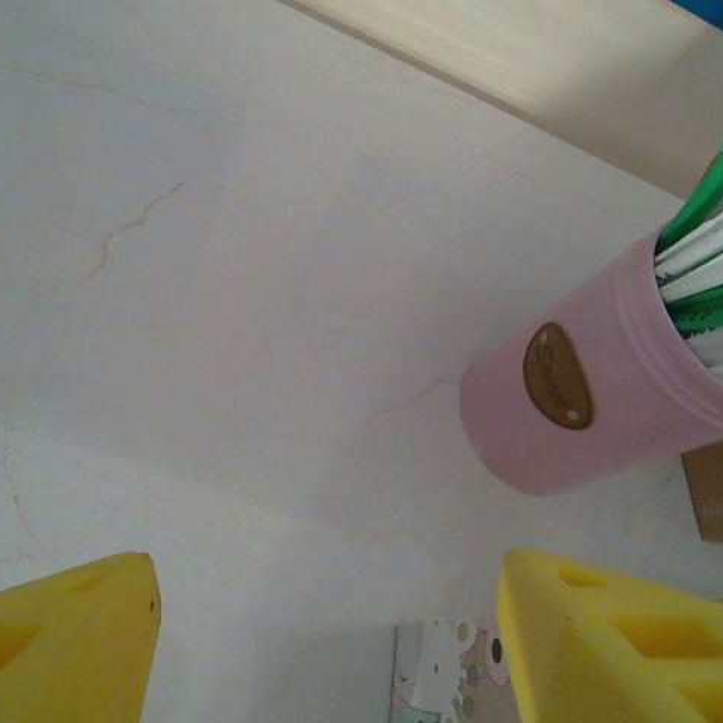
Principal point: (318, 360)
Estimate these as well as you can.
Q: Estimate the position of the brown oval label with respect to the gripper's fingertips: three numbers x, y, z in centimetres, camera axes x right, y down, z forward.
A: (12.0, -2.3, 20.7)
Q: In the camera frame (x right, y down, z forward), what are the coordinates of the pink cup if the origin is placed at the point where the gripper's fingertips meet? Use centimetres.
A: (13.2, -2.0, 18.9)
